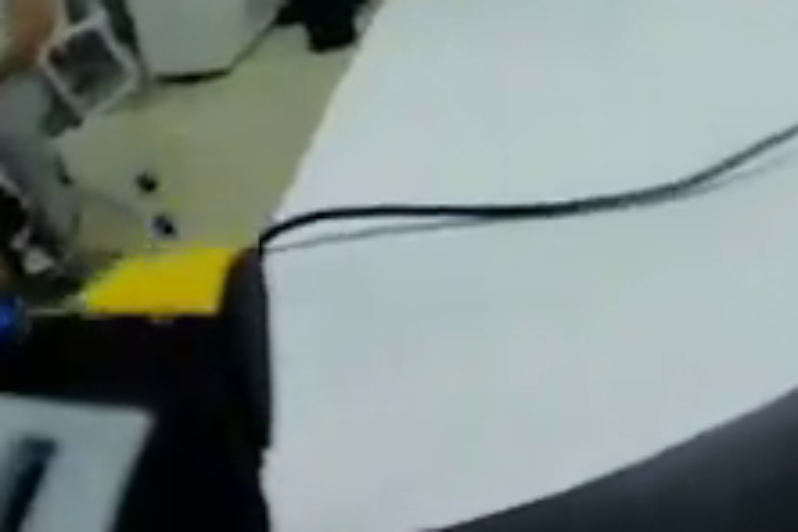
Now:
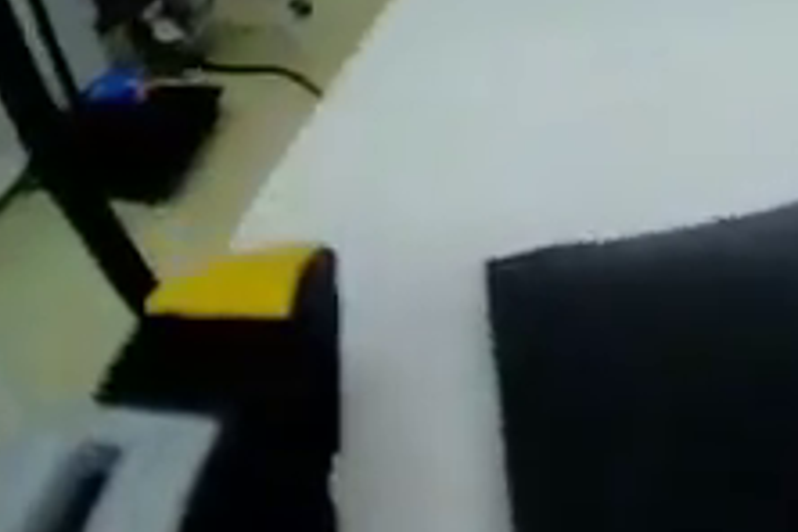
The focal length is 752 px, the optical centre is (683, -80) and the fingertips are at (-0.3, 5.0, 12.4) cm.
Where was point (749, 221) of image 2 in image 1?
[557, 499]
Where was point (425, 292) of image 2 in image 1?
out of view
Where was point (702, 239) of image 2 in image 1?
[519, 518]
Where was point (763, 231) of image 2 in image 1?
[570, 506]
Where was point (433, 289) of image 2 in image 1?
out of view
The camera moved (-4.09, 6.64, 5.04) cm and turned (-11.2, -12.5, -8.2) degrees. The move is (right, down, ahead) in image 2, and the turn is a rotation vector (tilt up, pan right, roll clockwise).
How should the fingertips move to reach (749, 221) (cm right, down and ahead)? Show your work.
Match in image 1: (557, 499)
Lens distortion: too large to triangulate
Depth by eye ≈ 16.0 cm
Right of the camera ≈ 1.5 cm
Down from the camera ≈ 6.8 cm
Offset = (right, down, depth) − fingertips = (1.5, 6.8, 16.0) − (-0.3, 5.0, 12.4) = (1.8, 1.8, 3.6) cm
Between the fingers? no
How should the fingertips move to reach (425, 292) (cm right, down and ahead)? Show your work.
Match in image 1: out of view, so can't triangulate
Depth by eye ≈ 14.3 cm
Right of the camera ≈ -5.6 cm
Down from the camera ≈ 8.1 cm
Offset = (right, down, depth) − fingertips = (-5.6, 8.1, 14.3) − (-0.3, 5.0, 12.4) = (-5.3, 3.1, 1.9) cm
Between the fingers? no
